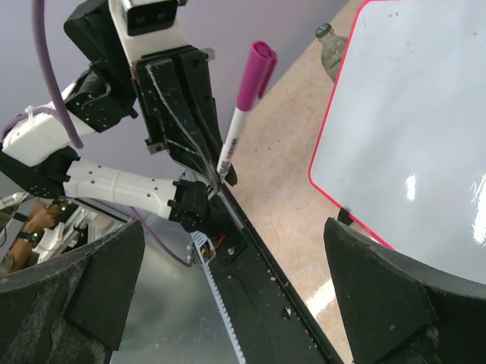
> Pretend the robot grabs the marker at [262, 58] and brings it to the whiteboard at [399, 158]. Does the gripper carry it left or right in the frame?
right
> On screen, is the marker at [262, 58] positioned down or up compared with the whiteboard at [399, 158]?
up
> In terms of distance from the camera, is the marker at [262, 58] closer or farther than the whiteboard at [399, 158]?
closer
